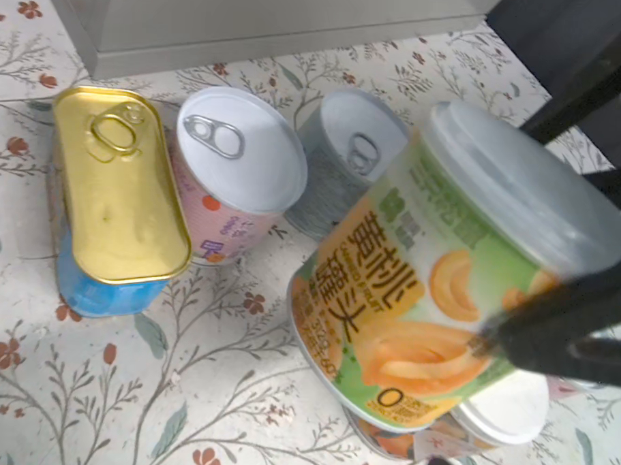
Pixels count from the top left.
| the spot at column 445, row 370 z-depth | 0.161 metres |
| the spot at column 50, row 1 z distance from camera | 0.285 metres |
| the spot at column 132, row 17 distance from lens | 0.257 metres |
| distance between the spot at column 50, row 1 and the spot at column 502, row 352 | 0.325 metres |
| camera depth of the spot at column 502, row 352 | 0.152 metres |
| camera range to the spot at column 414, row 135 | 0.161 metres |
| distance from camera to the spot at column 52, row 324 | 0.197 metres |
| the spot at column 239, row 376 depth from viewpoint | 0.244 metres |
